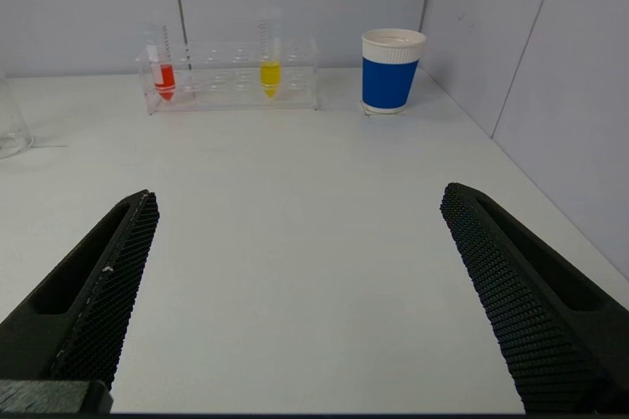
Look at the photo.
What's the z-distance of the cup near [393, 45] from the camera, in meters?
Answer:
Maybe 0.439 m.
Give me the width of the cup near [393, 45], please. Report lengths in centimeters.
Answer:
It measures about 6.3 cm.
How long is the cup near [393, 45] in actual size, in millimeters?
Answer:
Best guess, 109 mm.
